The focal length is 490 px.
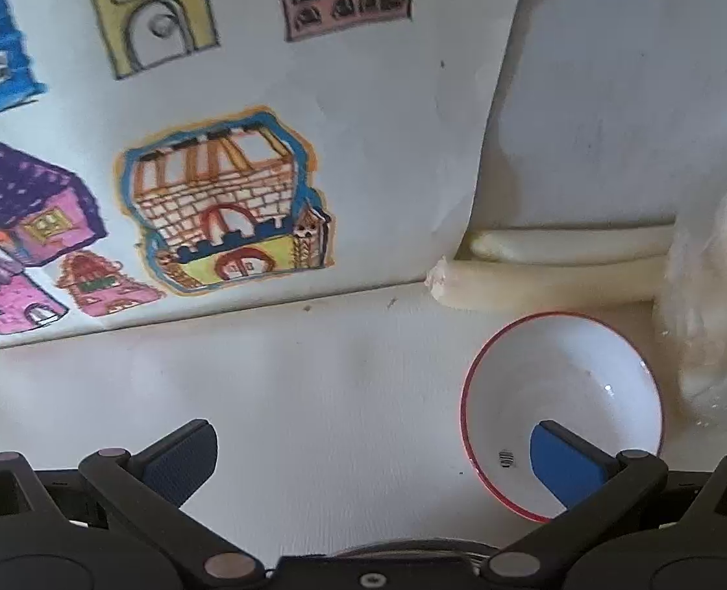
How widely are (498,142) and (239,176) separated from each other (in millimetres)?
98

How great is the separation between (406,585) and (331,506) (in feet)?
0.526

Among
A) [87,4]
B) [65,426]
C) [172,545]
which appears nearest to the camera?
[172,545]

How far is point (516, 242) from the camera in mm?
223

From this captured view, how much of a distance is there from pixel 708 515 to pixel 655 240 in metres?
0.202

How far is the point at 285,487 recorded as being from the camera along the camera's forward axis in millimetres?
205

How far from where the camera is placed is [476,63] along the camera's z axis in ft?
0.451

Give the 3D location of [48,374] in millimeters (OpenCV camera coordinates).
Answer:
(-182, 44, 233)

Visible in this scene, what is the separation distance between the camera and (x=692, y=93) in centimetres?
15.1

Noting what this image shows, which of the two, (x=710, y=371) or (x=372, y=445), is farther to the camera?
(x=372, y=445)

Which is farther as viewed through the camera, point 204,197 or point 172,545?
point 204,197

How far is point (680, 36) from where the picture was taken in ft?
0.412

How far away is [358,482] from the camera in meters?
0.205

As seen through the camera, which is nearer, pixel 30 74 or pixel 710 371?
pixel 30 74

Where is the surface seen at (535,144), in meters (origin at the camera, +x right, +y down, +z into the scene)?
(0.067, -0.060, 0.175)

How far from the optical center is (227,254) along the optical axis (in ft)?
0.671

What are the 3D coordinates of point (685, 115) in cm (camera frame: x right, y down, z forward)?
(13.6, -7.8, 16.1)

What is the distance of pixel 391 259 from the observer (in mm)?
223

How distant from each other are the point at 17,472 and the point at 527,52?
0.578 feet

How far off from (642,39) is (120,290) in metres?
0.245

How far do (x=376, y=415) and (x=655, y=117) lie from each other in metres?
0.182

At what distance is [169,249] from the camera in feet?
0.641

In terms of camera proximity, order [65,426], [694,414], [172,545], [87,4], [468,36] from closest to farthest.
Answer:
[172,545] < [87,4] < [468,36] < [694,414] < [65,426]
